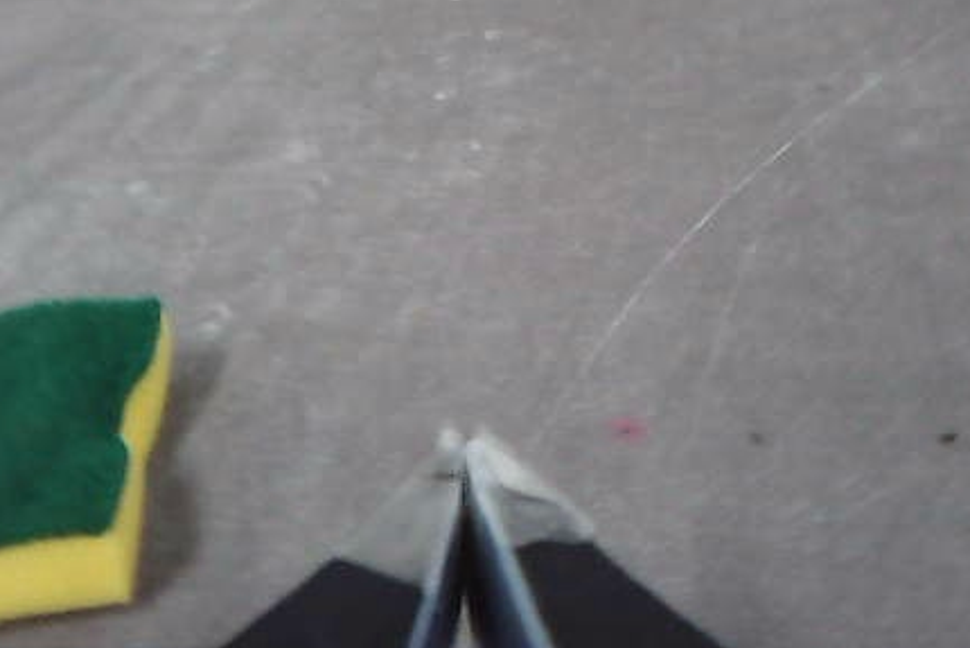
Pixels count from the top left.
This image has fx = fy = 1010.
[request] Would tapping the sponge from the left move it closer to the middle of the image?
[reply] Yes.
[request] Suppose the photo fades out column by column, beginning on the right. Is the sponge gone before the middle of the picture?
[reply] No.
